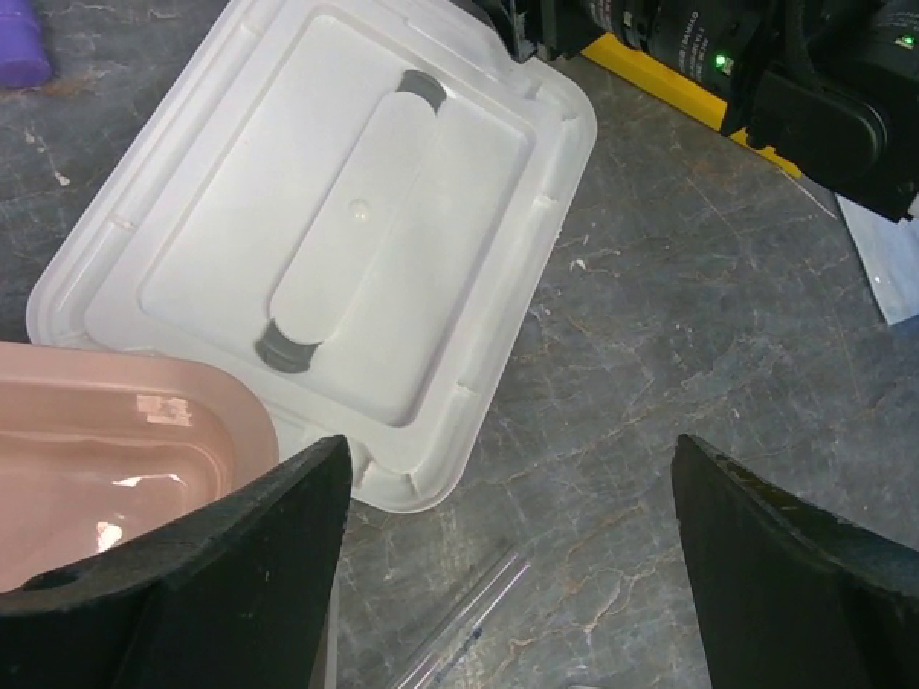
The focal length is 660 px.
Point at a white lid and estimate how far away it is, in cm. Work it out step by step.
Location: (330, 205)
Endpoints: (145, 125), (526, 309)
Span in pixels = √((526 − 145)² + (309 − 125)²) = 423 px
True span ≈ 22.0 cm
Distance from the camera = focal length × true span / span in pixels = 660 × 22.0 / 423 = 34.3 cm
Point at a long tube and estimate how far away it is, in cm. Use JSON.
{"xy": [457, 634], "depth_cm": 35.4}
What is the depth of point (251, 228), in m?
0.349
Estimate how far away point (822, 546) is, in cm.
8.3
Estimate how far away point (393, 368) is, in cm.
36.3
